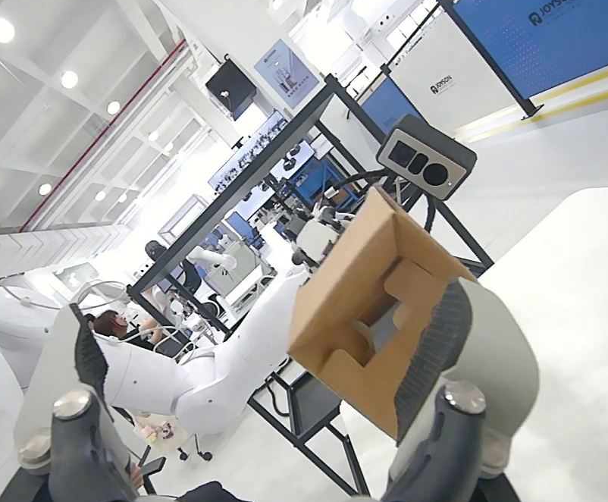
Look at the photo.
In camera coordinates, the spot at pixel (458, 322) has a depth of 9.1 centimeters.
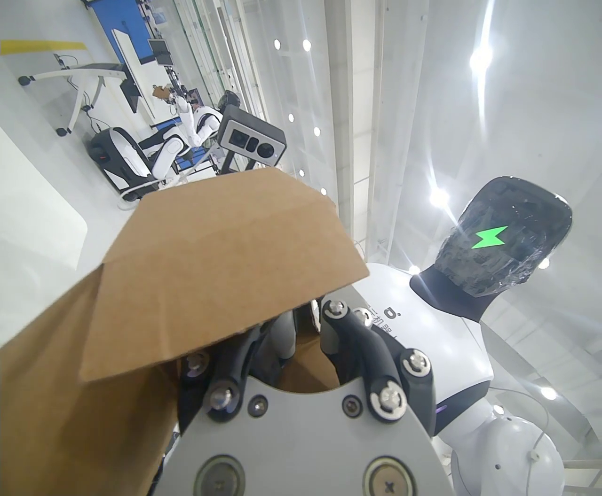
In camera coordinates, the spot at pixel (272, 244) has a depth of 7.6 centimeters.
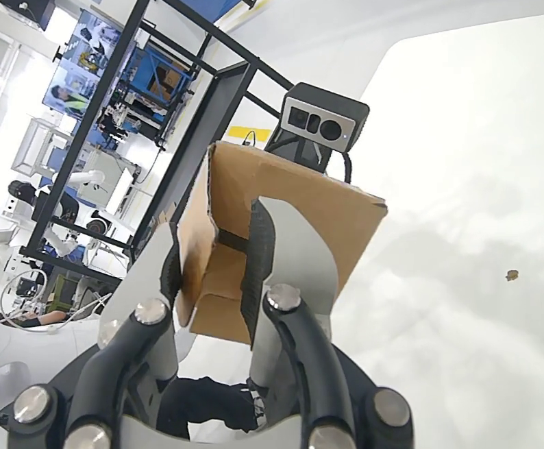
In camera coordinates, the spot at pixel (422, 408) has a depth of 42.3 centimeters.
